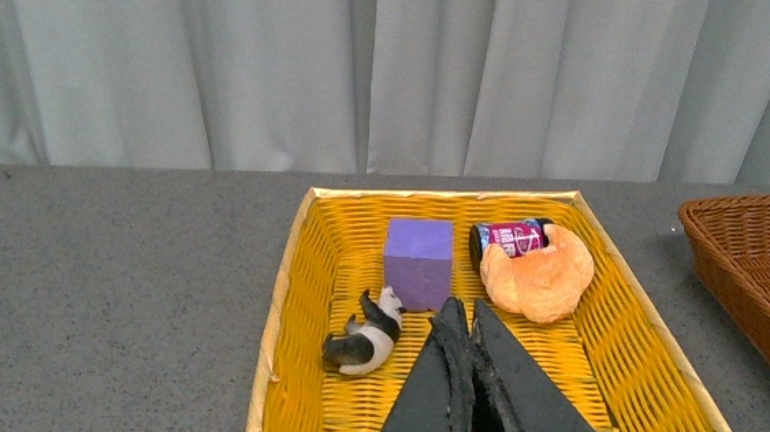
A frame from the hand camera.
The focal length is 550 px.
**Question:** How long does the purple cube measure from end to end? Roughly is fine.
**Answer:** ~8 cm

**Question:** Width of the purple cube please. Roughly is fine.
**Answer:** ~5 cm

**Question:** Which is the more distant of the yellow woven tray and the basket at <767, 250>?
**Answer:** the basket

